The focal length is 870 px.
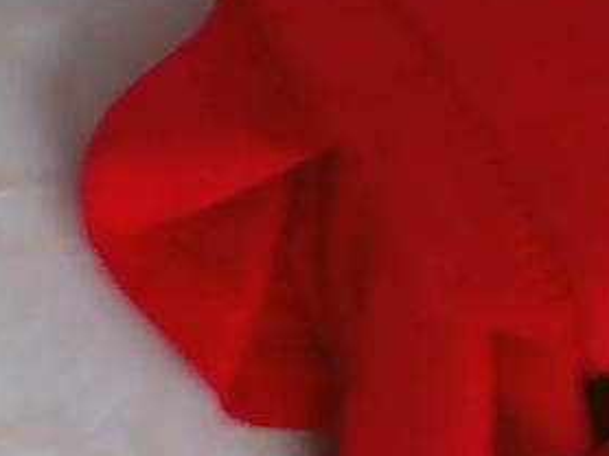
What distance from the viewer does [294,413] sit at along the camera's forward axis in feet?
0.706

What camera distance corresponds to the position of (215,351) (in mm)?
190

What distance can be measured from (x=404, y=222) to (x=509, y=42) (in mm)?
32

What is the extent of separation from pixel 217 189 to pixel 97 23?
0.159 ft

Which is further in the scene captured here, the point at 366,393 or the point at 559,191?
the point at 366,393

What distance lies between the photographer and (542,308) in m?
0.134

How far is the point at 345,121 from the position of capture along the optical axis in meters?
0.143

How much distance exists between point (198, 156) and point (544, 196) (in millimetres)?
62

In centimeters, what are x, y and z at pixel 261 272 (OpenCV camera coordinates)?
(-1.0, 1.0, 19.2)

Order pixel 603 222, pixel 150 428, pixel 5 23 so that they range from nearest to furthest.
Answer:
pixel 603 222 < pixel 5 23 < pixel 150 428

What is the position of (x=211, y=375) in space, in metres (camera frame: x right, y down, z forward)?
(-0.021, 0.033, 0.194)

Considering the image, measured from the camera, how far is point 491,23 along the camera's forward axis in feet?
0.464

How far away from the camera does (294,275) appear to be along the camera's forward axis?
20.2 cm

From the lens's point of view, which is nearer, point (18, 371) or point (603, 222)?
point (603, 222)

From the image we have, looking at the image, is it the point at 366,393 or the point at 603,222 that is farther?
the point at 366,393

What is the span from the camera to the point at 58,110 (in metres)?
0.175

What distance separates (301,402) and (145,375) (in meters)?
0.043

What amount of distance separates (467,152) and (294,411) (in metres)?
0.101

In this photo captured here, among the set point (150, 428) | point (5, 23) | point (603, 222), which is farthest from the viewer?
point (150, 428)

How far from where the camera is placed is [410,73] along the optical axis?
142mm

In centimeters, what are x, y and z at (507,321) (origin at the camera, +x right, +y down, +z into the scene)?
(3.0, 1.4, 13.6)

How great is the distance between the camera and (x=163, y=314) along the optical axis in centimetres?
18.5

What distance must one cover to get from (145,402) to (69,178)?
5.3cm
